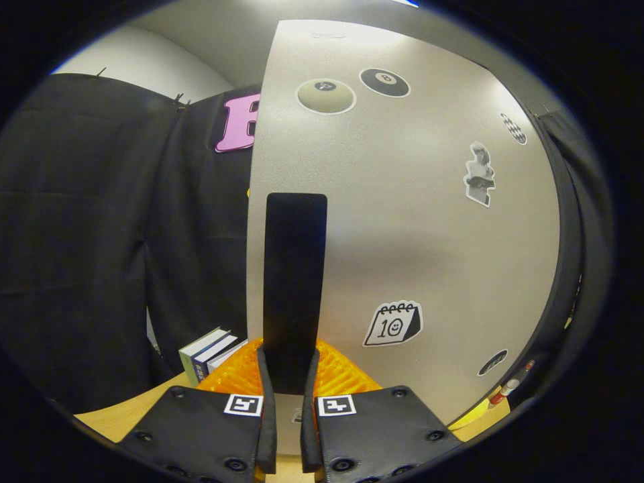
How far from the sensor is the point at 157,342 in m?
0.684

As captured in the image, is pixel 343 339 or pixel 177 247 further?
pixel 177 247

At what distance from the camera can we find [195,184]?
734mm

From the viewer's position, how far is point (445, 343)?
0.482 ft

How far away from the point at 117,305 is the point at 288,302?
85.9cm

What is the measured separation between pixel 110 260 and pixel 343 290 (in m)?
0.845

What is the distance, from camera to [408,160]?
0.143 meters

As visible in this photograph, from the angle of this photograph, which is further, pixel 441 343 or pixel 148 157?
pixel 148 157

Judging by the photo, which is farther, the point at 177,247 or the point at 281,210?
the point at 177,247

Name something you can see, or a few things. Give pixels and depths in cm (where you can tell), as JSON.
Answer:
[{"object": "tall black handle", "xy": [293, 268], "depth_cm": 11.4}, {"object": "red-capped pen", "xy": [506, 388]}, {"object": "wooden tabletop", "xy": [139, 412]}, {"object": "shoe cabinet door", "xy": [414, 221], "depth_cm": 14.5}]

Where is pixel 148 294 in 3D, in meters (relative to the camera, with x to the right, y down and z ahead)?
(-0.708, 0.247, 0.676)

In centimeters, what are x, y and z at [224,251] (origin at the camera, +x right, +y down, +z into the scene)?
(-33.3, 3.7, 70.1)

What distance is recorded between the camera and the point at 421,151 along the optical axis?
143 mm

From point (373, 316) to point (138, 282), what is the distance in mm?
903

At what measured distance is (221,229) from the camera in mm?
708

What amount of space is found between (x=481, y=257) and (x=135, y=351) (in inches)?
42.53

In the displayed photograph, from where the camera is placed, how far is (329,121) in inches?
5.65

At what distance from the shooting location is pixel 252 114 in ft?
2.514
